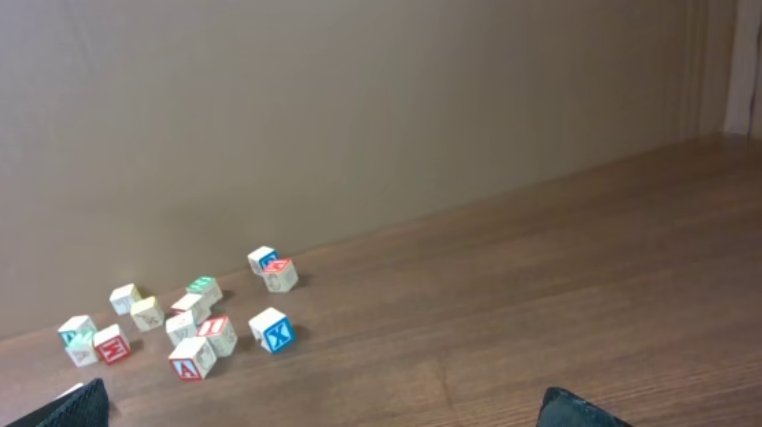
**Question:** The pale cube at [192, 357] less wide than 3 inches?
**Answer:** yes

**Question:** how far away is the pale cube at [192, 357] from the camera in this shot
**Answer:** The camera is 16.7 inches from the pale cube at [192, 357].

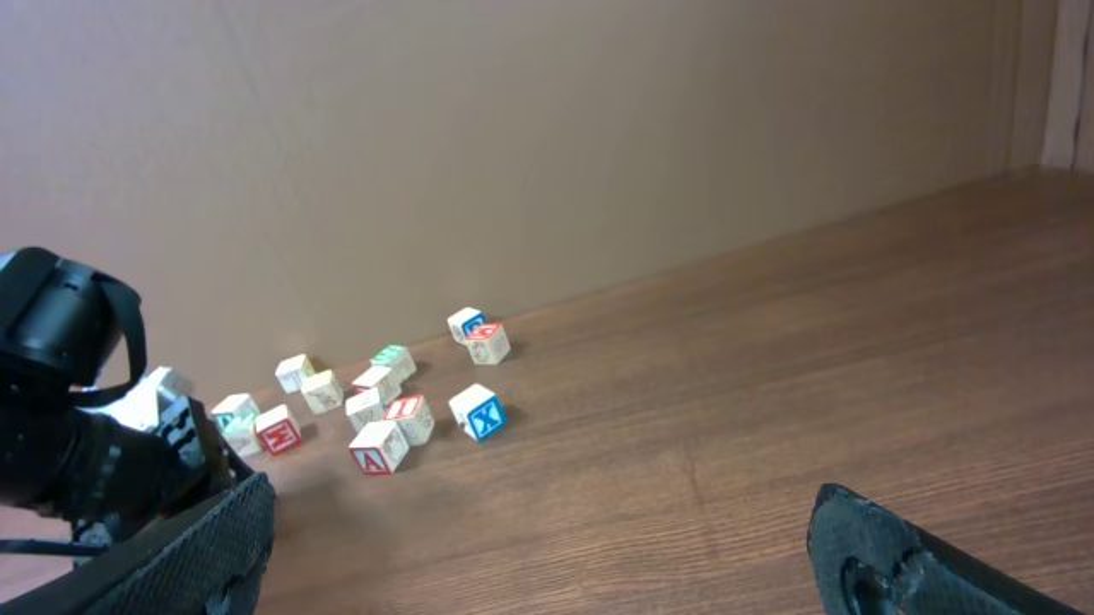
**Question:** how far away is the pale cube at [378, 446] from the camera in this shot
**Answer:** The camera is 16.7 inches from the pale cube at [378, 446].

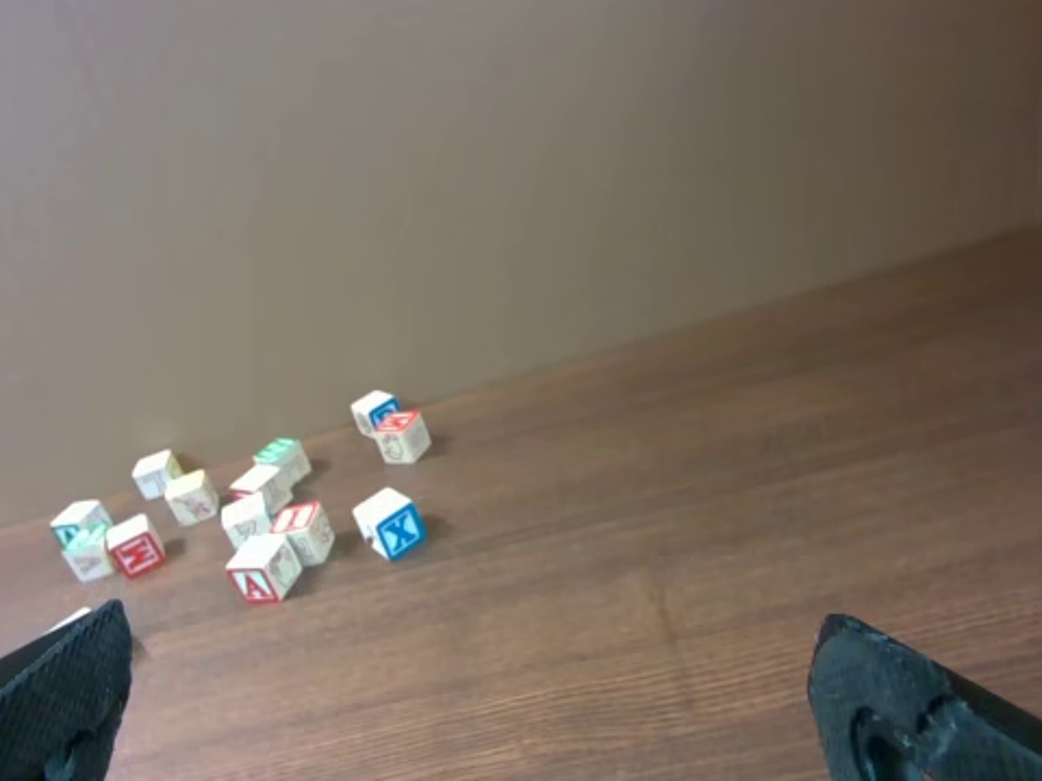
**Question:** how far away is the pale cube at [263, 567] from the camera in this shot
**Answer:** The camera is 16.7 inches from the pale cube at [263, 567].

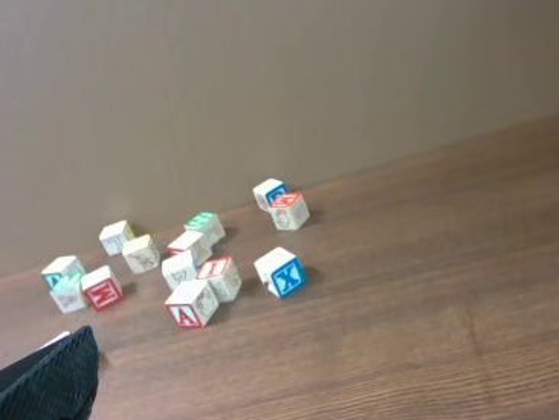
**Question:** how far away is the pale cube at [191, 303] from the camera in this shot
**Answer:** The camera is 16.7 inches from the pale cube at [191, 303].

